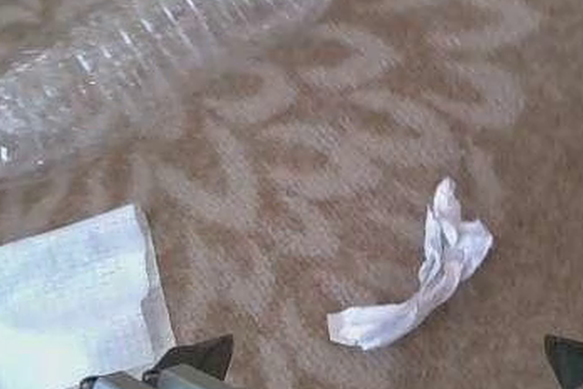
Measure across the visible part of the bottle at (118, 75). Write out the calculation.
Actual size ~ 6.3 cm
Opposite edges: (81, 18), (152, 126)
Size in the image = sqrt((152 - 81)**2 + (126 - 18)**2) = 129 px
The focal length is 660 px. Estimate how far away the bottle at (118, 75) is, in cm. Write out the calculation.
Depth = focal length * actual size / size in the image = 660 * 6.3 / 129 = 32.2 cm
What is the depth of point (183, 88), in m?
0.337
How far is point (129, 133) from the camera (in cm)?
33.7
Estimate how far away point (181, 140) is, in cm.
33.5
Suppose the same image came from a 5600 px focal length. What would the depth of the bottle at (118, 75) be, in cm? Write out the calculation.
Depth = focal length * actual size / size in the image = 5600 * 6.3 / 129 = 273.5 cm
